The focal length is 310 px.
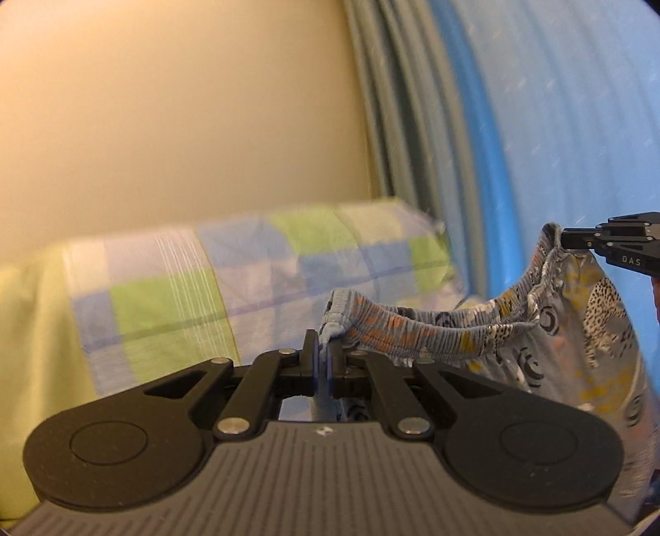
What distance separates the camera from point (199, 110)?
756 millimetres

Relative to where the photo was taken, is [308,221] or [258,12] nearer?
[308,221]

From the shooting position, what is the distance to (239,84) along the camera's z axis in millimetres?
815

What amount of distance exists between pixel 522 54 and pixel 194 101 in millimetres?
931

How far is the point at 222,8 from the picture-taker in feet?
2.455

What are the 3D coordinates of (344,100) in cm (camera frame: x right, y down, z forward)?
(7.5, -60.1, 102.6)

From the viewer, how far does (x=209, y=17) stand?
0.728 metres

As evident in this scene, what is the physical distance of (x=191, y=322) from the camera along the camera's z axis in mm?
413

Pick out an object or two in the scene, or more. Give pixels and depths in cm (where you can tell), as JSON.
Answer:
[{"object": "checked pillow", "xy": [248, 280], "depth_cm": 49.0}, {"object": "shorts", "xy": [536, 330]}]

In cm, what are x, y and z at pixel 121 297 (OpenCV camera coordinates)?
(-28.4, 4.9, 35.8)

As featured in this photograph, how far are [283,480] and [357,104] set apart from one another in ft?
3.955

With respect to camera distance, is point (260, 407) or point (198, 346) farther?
point (198, 346)

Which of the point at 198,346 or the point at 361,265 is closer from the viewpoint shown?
the point at 198,346

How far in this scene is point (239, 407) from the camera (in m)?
0.065

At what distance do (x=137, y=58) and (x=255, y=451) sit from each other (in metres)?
1.008

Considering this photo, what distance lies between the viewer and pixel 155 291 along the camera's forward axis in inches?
15.41

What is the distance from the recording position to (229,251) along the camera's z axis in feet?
1.611

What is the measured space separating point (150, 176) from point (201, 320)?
49.8 cm
